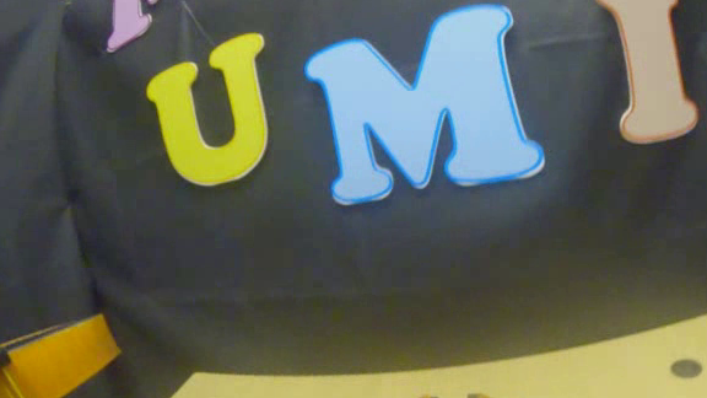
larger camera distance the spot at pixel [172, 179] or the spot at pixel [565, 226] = spot at pixel [172, 179]
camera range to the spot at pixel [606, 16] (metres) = 0.51
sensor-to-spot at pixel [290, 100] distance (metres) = 0.73
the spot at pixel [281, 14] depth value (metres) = 0.70
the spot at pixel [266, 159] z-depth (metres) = 0.77
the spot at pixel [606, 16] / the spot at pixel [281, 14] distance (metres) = 0.57
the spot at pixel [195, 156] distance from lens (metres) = 0.83
